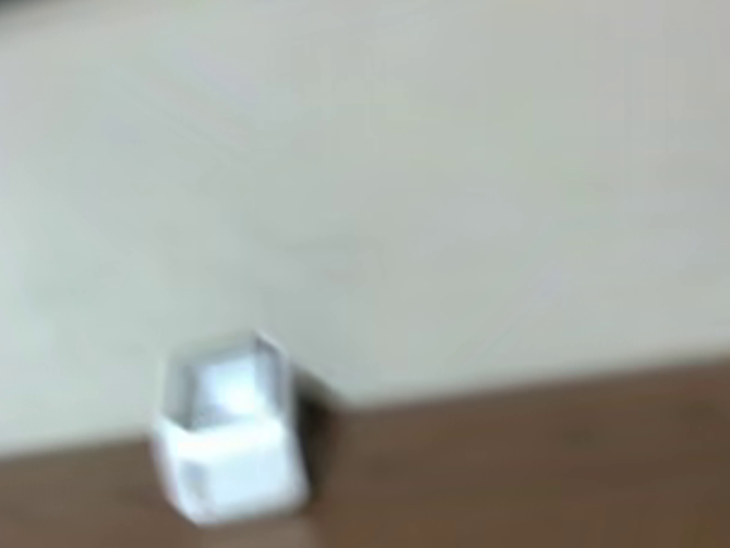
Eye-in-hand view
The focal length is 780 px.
(1) Which has the larger distance to the camera, the point at column 495, row 176 or the point at column 10, row 258? Reply in plain English.
Solution: The point at column 10, row 258, it's more distant.
(2) camera-to-point at column 421, row 260 minus camera-to-point at column 409, row 513? Reply in plain English.
Solution: That's about 12.6 cm.
(3) Which is nearer to us in this shot, the point at column 699, row 489 or the point at column 407, row 467? Reply in plain English.
Solution: Should be the point at column 699, row 489.
(4) I want to know how far the point at column 61, row 484 is from the point at column 495, row 176. Reply in plain English.
Solution: About 42.6 cm, straight-line.
(5) In three-dimensional space, how far apart are the point at column 10, row 258 and the point at column 407, row 467? Reply in plain English.
Solution: roughly 38.4 cm
